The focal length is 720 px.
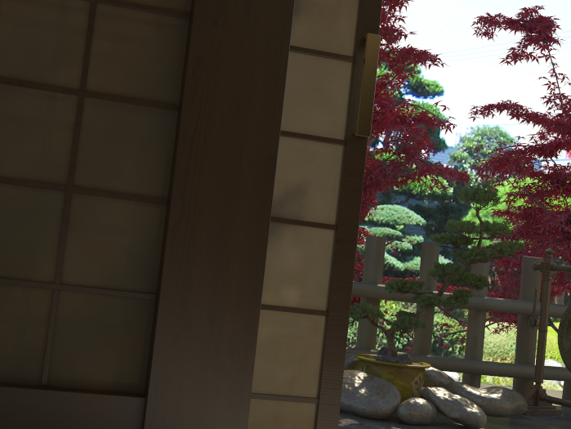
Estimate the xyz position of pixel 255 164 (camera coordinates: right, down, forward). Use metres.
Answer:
(-0.08, -0.13, 1.86)

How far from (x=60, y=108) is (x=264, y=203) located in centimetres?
58

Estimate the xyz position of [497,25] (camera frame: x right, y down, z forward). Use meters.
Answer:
(2.07, -1.84, 7.26)

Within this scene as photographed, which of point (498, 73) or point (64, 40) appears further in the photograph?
point (498, 73)

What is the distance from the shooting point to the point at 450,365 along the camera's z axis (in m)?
4.89

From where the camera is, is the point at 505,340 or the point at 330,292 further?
the point at 505,340

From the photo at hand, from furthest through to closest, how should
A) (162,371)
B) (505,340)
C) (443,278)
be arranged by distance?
(505,340)
(443,278)
(162,371)

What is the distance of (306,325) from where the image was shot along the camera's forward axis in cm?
208

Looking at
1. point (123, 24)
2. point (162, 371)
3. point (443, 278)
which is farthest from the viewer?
point (443, 278)

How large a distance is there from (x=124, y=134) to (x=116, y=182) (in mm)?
128

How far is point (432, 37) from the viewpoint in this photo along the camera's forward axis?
9.03 metres

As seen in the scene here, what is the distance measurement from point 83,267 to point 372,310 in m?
2.66

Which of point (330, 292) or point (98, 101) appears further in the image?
point (330, 292)

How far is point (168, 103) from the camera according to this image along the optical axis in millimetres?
1901

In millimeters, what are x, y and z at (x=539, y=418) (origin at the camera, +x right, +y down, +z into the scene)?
(1535, 1238, 4471)

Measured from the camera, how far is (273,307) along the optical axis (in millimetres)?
2051

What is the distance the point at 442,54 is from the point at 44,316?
797 centimetres

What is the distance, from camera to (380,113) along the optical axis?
6.08m

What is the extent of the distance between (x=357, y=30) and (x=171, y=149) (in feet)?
2.26

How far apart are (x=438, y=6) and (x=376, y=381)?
6.32 m

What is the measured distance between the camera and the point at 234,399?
1.81 metres

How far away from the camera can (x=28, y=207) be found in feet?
5.88

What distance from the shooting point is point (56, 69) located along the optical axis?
1.83 meters
